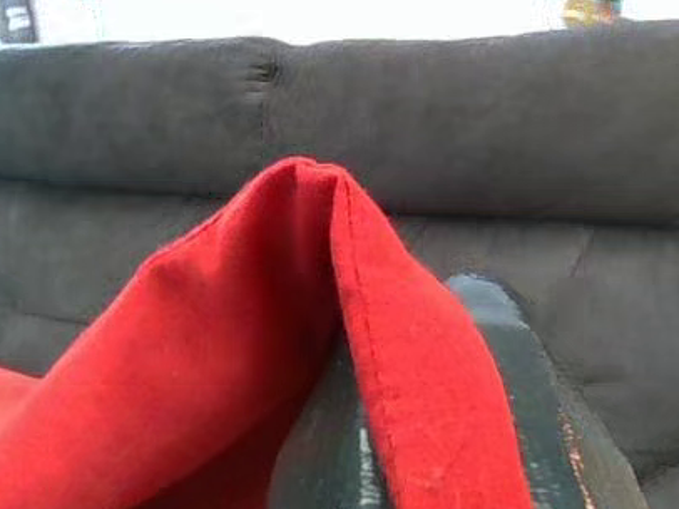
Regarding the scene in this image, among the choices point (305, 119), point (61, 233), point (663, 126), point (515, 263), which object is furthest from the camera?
point (61, 233)

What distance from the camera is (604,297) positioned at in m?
0.691

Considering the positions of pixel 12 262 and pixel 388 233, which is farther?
pixel 12 262

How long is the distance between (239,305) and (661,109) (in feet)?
2.238

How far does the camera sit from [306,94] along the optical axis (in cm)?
83.0

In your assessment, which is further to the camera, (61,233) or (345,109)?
(61,233)

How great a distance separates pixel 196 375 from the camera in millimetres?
76

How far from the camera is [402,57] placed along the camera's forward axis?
78.1 centimetres

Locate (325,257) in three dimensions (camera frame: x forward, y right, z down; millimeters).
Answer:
(74, -2, 0)

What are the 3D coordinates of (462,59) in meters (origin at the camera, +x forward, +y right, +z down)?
(0.746, 0.137, -0.218)

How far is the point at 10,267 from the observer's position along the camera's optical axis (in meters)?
0.999

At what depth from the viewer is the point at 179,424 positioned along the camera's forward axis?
0.077 m

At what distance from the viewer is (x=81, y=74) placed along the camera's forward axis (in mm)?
952

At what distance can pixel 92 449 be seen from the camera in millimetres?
74

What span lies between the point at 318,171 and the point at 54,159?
100.1 centimetres

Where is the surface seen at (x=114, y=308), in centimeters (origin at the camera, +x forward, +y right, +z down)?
(7.9, -2.6, 0.6)

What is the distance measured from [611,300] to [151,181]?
0.614 m

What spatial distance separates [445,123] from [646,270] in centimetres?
26.3

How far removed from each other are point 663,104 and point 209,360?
68.6 centimetres

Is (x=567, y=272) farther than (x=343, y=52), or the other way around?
(x=343, y=52)

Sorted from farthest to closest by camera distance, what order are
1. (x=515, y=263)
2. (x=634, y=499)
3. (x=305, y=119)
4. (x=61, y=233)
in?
(x=61, y=233) > (x=305, y=119) > (x=515, y=263) > (x=634, y=499)

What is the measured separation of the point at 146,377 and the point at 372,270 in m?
0.030

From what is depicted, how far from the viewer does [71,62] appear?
3.169 feet
